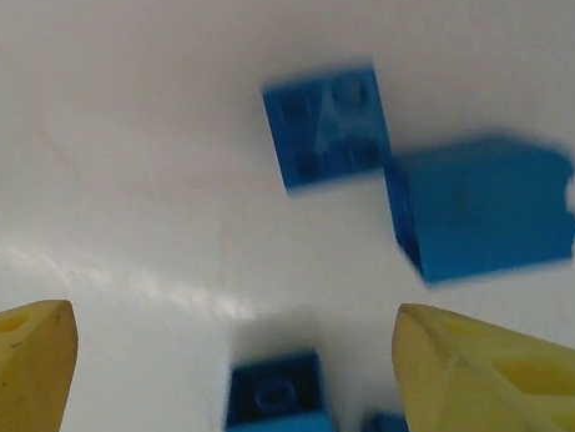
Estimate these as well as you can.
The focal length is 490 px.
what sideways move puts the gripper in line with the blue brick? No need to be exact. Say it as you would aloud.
Fourteen millimetres right

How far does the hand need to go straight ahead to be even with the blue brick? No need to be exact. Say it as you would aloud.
Thirty millimetres

